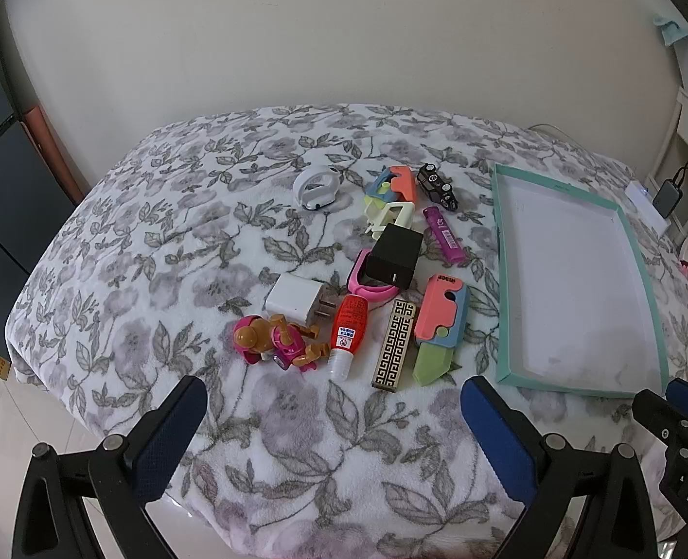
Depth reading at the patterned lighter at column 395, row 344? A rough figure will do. Estimated at 24 cm.
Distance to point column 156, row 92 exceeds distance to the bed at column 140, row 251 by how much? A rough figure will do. The gap is 27 cm.
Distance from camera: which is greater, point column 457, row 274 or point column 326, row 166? Point column 326, row 166 is deeper.
